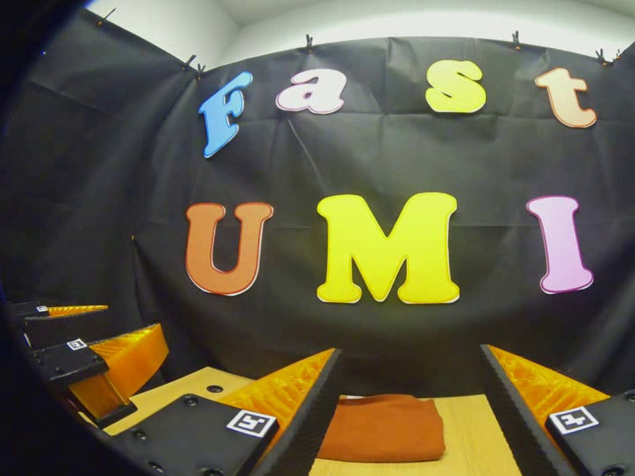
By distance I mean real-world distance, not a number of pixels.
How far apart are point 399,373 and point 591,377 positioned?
0.62m

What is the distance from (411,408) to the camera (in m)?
0.60

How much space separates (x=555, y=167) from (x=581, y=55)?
70.3cm

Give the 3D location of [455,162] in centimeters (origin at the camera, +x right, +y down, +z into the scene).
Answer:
(36.0, -23.5, 67.4)

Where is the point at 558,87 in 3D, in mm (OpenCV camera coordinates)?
(770, -608, 582)

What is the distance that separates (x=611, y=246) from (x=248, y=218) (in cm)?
104.5

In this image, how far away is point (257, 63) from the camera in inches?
36.02

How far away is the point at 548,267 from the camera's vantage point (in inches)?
21.18

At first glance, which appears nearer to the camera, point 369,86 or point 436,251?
point 436,251

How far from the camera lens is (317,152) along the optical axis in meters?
0.78

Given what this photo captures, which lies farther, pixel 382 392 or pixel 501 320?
pixel 382 392

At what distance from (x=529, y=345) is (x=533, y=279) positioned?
0.700 ft

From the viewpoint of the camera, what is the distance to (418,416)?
0.56 m

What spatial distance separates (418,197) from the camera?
676 millimetres

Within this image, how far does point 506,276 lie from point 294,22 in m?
1.37

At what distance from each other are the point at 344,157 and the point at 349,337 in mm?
540

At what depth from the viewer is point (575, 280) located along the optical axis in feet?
1.66

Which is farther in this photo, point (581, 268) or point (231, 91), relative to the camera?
point (231, 91)

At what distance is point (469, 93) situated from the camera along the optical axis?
0.70m

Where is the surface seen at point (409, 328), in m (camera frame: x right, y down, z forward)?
(0.209, 0.250, 0.629)

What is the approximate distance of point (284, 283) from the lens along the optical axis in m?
0.75
